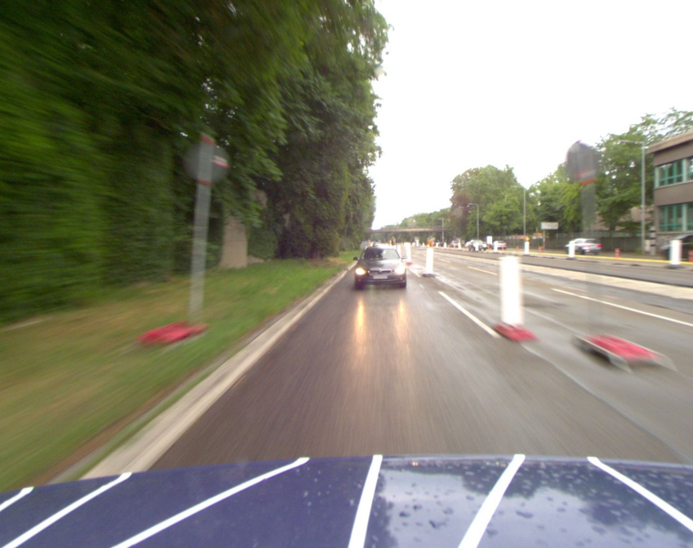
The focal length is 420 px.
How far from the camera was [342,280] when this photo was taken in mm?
18524

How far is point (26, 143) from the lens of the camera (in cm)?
595

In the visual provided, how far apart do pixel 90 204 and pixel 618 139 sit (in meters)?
49.7

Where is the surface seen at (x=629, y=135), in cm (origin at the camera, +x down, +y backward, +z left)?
(-1387, -3927, -2863)

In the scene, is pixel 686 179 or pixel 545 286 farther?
pixel 686 179

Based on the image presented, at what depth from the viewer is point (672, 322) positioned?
8.07 metres

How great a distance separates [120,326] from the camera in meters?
7.14

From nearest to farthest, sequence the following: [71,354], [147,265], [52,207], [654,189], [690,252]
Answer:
1. [71,354]
2. [52,207]
3. [147,265]
4. [690,252]
5. [654,189]

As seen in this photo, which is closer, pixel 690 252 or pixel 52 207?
pixel 52 207

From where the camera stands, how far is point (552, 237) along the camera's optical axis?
62875 mm

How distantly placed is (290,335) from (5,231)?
4444 mm

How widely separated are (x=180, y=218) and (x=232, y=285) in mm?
3130

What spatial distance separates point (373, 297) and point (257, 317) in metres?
5.64

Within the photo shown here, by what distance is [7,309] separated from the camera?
619 cm

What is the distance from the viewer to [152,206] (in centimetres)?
1106

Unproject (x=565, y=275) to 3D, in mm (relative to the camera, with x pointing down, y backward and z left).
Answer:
(71, -18585, -10132)

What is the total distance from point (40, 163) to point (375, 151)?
185 feet

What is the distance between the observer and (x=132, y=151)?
10506 millimetres

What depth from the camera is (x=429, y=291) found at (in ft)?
47.3

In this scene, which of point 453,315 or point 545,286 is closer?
point 453,315

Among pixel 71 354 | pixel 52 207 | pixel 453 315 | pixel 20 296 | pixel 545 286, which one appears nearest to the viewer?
pixel 71 354

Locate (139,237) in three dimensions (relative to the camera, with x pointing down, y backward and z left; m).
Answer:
(-0.96, -11.17, 5.24)

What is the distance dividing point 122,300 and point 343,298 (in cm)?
590
